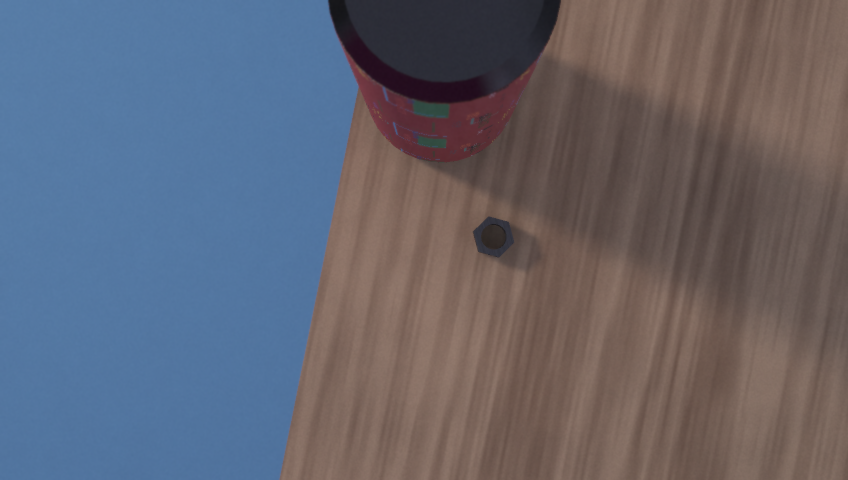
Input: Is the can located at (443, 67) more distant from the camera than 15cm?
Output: yes
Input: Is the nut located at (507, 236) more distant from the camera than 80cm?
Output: no
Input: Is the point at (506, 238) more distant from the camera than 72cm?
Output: no
